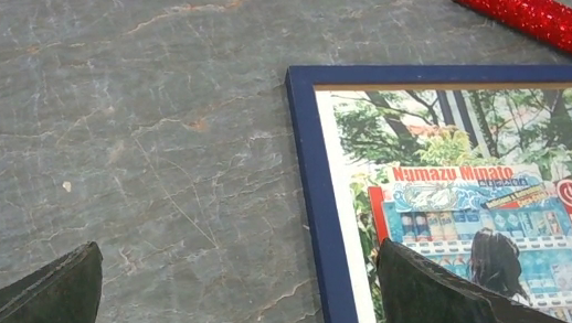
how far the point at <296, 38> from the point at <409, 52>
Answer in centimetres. Approx. 12.0 cm
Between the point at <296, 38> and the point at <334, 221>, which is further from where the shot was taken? The point at <296, 38>
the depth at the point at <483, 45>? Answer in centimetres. Approx. 54.7 cm
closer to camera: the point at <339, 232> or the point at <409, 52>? The point at <339, 232>
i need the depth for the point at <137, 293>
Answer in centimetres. Approx. 35.0 cm
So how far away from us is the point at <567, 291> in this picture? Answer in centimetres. Approx. 39.9 cm
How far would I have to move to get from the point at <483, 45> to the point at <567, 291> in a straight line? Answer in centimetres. Approx. 27.5 cm
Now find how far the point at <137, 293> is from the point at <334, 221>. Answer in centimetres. Approx. 16.6 cm
